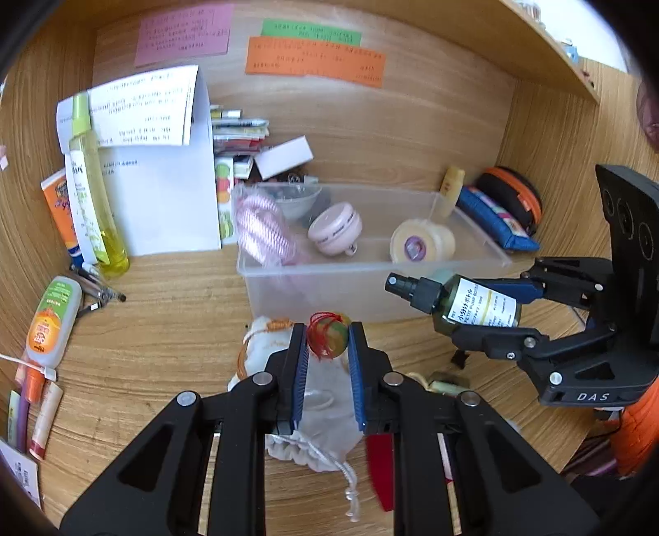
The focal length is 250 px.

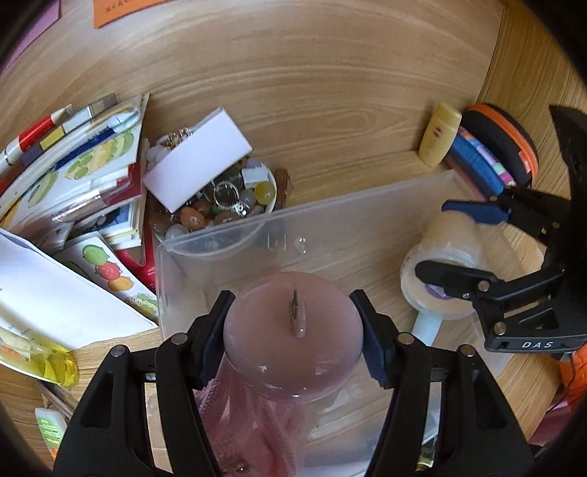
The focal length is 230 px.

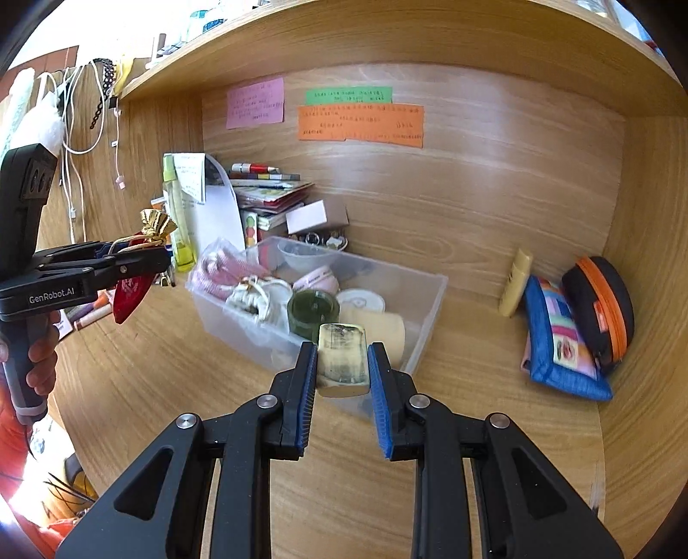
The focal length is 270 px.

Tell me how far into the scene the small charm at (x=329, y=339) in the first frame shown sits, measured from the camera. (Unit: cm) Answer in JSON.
{"value_cm": 11.1}

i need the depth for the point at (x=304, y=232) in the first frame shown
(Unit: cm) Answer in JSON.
{"value_cm": 34.0}

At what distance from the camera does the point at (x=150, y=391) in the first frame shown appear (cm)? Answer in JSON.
{"value_cm": 14.3}

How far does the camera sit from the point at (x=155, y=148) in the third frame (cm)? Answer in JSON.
{"value_cm": 37.9}

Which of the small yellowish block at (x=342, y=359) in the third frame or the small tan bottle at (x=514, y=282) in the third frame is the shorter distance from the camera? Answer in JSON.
{"value": "small yellowish block"}

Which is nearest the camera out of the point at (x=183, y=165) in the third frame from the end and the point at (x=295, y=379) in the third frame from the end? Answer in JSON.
{"value": "point at (x=295, y=379) in the third frame from the end"}

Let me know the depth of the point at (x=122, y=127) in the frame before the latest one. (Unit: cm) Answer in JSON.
{"value_cm": 8.6}

